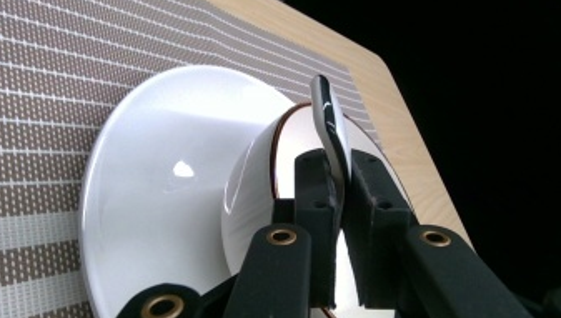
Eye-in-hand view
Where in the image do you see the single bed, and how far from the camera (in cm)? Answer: I can't spot any single bed.
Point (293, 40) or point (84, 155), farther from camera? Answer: Point (293, 40), by depth.
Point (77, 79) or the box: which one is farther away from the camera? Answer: I'd need a view that shows the box, and this one doesn't.
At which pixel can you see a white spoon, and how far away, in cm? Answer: (330, 127), 9.7 centimetres
